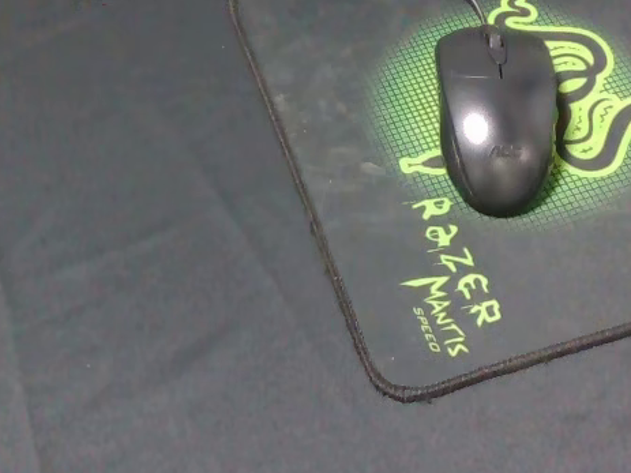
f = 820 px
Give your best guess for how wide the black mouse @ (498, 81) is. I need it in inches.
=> 2.1 inches.
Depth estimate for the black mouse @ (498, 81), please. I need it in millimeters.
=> 403 millimeters.
